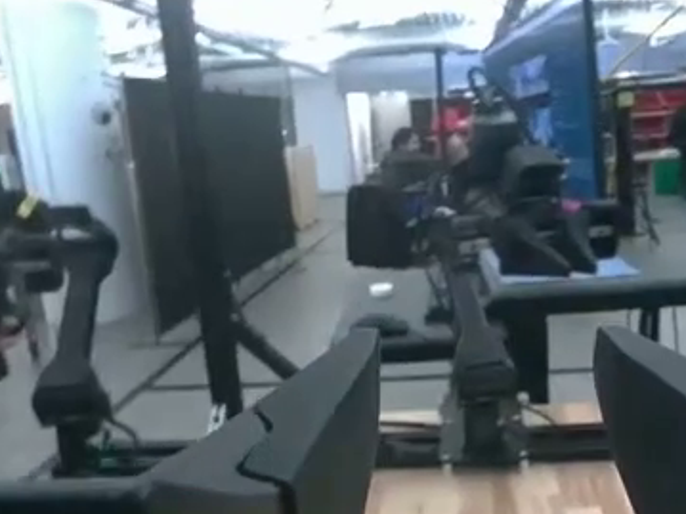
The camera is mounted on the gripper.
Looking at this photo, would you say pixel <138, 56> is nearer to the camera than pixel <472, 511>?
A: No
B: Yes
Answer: A: No
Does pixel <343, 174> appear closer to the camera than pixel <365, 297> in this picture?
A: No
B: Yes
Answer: A: No
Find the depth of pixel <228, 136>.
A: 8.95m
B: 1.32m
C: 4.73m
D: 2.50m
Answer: C: 4.73m
